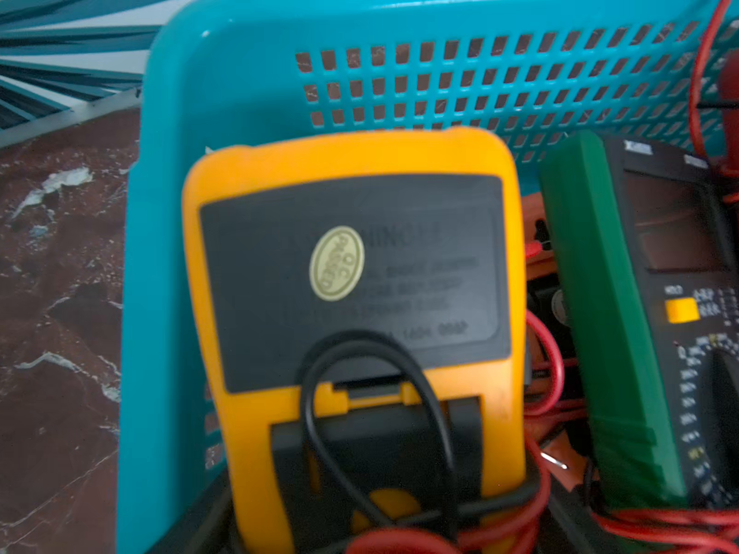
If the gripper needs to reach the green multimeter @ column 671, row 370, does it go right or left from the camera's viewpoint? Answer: right
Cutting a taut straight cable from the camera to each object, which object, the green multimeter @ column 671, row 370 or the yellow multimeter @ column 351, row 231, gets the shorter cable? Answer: the yellow multimeter
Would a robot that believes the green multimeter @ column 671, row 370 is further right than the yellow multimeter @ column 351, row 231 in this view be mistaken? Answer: no
